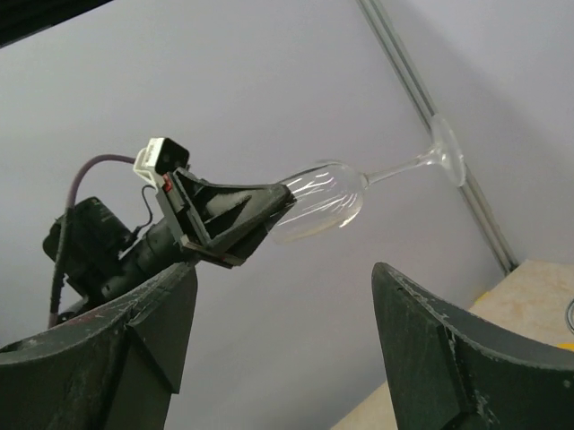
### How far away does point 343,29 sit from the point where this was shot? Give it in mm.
846 millimeters

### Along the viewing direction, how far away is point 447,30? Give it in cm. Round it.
74 centimeters

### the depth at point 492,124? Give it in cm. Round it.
77 centimeters

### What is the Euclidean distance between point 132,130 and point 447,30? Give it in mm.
630 millimeters

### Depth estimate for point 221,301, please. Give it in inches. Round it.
30 inches

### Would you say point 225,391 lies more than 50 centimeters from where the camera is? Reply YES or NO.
YES

